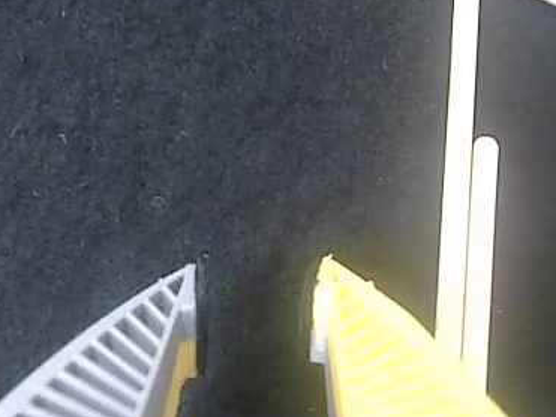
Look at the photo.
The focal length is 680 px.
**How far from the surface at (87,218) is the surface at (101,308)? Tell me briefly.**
Looks like 2.0cm.

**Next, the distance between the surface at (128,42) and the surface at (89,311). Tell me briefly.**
6.2cm

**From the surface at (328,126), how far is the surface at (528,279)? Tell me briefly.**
About 5.6cm.

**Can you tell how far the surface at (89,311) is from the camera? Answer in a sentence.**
I'd say 14.6cm.

